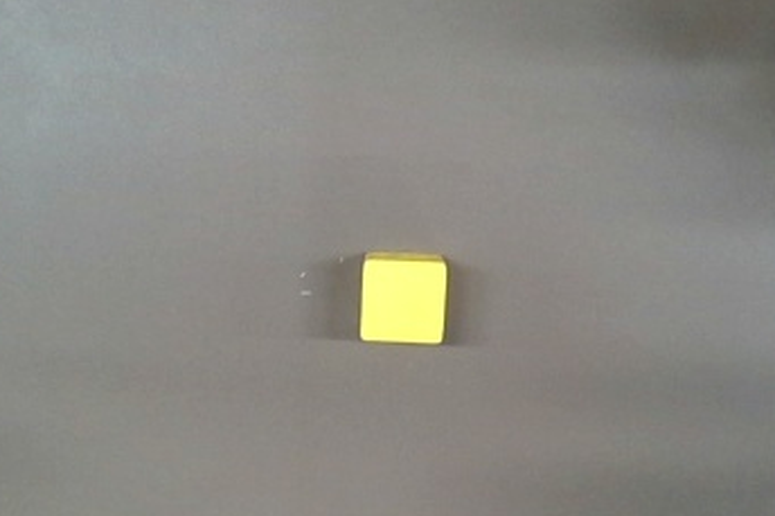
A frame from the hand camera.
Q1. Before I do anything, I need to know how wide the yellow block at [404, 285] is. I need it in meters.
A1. 0.049

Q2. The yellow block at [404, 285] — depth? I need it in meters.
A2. 0.519

